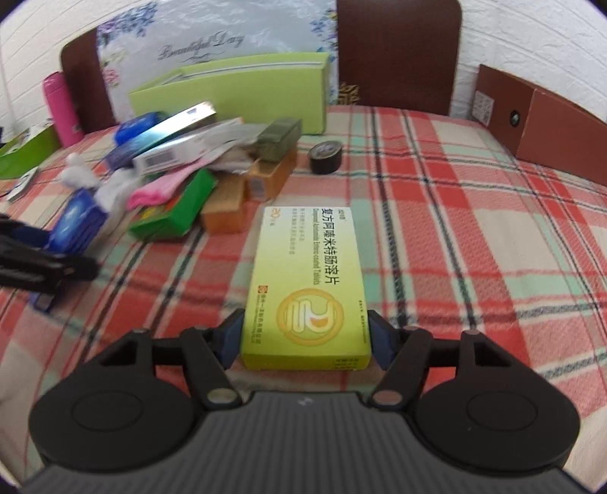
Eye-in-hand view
**Question:** Is it the yellow box @ [307, 289] or the bench @ [455, 228] that's farther from the camera?
**Answer:** The bench

**Question:** How far away from the viewer does point [387, 246] sit?
**Answer:** 0.210 m

**Question:** What's the range from the camera to point [95, 106]?
**Answer:** 0.464 m

**Question:** Depth reading at point [119, 244]?
**Answer:** 0.218 m

